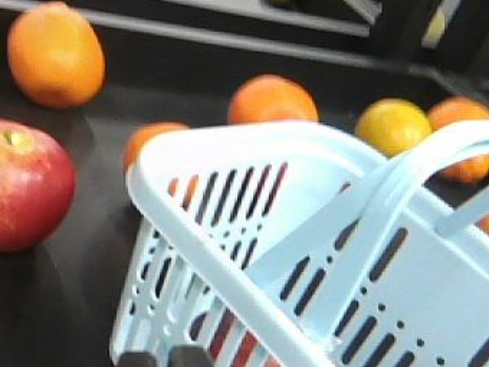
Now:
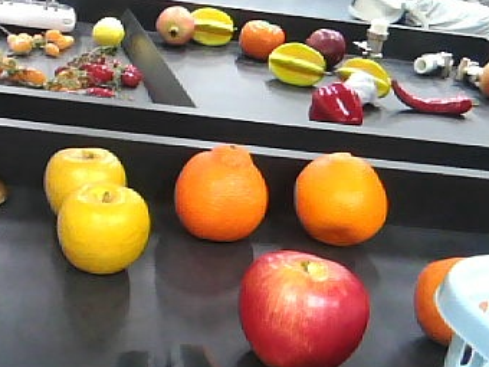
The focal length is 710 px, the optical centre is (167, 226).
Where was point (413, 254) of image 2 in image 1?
[129, 116]
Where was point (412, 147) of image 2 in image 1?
[133, 1]
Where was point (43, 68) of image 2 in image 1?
out of view
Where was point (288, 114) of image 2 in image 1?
out of view
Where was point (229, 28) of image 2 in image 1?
out of view
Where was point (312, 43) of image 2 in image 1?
out of view
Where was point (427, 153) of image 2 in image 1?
[148, 8]
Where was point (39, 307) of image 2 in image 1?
out of view
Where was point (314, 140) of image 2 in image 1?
out of view
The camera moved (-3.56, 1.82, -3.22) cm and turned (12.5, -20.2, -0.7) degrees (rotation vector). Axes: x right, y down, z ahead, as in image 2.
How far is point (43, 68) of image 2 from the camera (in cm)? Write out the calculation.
Match in image 1: out of view, so can't triangulate
Depth by eye ~ 117.2 cm
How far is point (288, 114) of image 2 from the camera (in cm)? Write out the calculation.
Match in image 1: out of view, so can't triangulate
Depth by eye ~ 112.8 cm
